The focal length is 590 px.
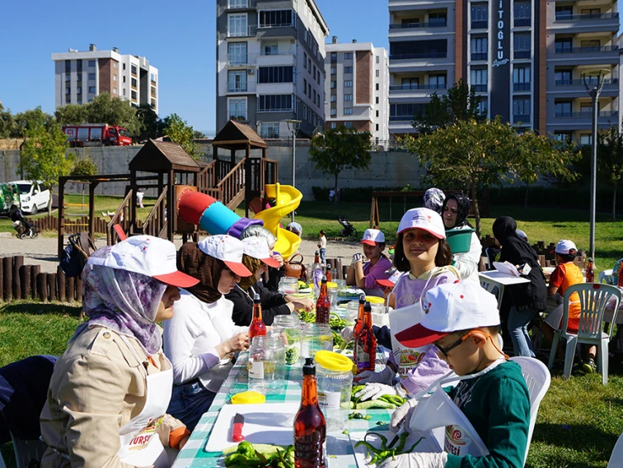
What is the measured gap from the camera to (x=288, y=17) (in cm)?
6265

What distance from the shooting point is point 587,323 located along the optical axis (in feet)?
23.5

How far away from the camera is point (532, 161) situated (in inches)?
920

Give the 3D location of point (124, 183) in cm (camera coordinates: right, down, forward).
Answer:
(-1459, -393, 4711)

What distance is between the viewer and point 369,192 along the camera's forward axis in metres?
41.8

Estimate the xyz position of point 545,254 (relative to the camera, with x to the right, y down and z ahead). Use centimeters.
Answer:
(627, 55, 1559)

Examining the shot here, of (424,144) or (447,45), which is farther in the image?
(447,45)

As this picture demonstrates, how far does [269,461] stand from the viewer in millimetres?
2352

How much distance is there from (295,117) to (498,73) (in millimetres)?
21358

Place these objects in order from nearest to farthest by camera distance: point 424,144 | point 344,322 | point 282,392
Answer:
point 282,392
point 344,322
point 424,144

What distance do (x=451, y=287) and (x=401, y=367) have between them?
1.25m

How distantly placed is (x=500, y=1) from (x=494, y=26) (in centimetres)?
236

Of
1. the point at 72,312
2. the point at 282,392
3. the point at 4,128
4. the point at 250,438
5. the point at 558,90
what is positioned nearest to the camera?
the point at 250,438

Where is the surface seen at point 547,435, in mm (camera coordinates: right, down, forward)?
(2197, 1871, 5446)

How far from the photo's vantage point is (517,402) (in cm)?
222

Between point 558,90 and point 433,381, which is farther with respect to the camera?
point 558,90

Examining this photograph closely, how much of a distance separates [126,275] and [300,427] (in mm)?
1137

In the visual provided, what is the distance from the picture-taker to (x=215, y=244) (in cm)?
429

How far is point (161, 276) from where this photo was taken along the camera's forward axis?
2894 mm

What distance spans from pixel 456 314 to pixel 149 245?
1524 millimetres

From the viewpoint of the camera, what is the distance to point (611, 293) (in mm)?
6948

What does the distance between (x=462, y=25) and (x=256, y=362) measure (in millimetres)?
56958

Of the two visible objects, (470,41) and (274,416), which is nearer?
(274,416)
